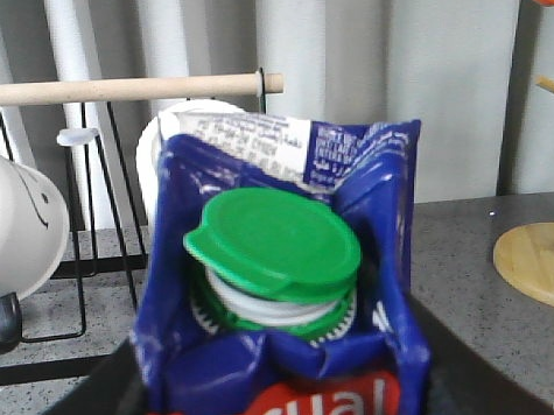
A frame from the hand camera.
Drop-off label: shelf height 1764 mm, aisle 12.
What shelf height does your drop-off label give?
The shelf height is 1764 mm.
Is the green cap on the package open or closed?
The green cap is closed.
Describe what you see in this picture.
A blue, white and red package with a green cap stands close to the camera, with a dish rack holding white dishes and a round wooden item on a grey speckled counter behind it.
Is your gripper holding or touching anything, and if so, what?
No gripper is clearly visible
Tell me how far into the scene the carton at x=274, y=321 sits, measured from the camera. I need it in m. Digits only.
0.097
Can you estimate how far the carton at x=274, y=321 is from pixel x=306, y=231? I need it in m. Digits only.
0.018
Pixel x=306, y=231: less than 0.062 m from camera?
no
